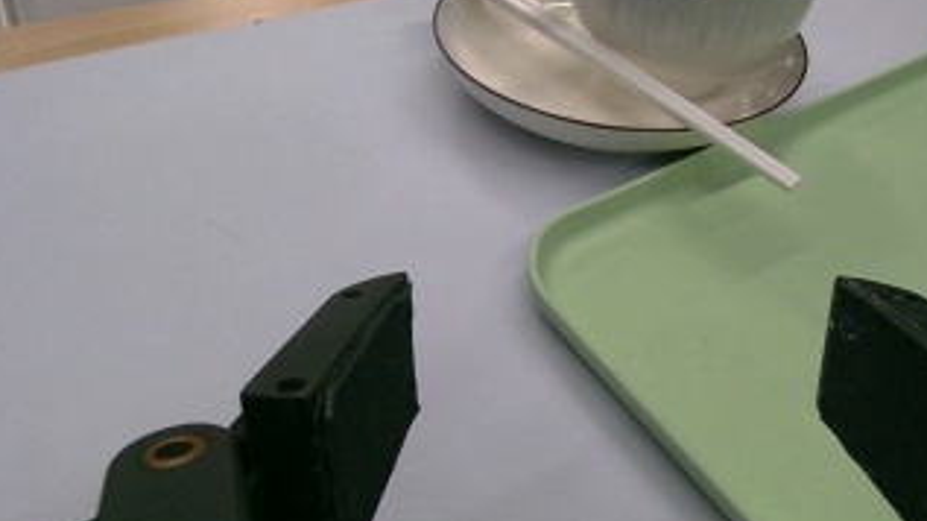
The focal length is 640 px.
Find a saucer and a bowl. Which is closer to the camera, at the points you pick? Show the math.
Saucer: at (545, 89), depth ≈ 31.6 cm
Bowl: at (700, 16), depth ≈ 25.4 cm
Comparison: 25.4 < 31.6
Closer to the camera: bowl
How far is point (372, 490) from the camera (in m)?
0.085
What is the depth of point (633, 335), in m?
0.219
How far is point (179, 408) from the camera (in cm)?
19.3
